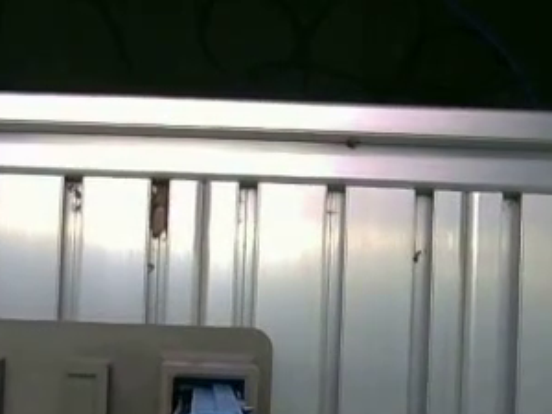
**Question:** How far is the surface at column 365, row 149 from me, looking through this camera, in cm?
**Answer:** 34.5 centimetres.

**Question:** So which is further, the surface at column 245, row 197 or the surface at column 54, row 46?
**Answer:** The surface at column 54, row 46.

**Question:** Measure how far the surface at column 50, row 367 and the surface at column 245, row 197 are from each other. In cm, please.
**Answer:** 11.6 centimetres.

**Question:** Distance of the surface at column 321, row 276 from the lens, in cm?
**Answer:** 33.4 centimetres.

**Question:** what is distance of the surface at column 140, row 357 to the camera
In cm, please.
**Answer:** 31.1 centimetres.

